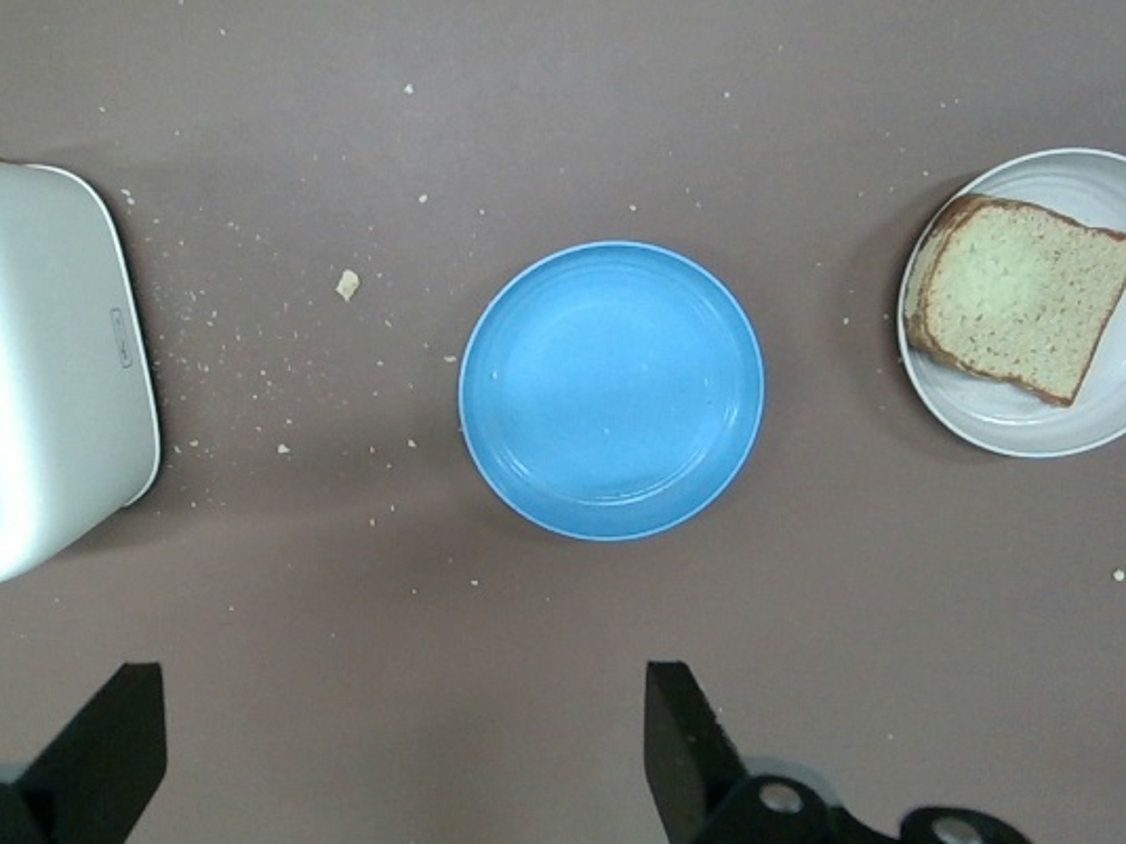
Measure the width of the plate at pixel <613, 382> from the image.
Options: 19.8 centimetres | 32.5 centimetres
19.8 centimetres
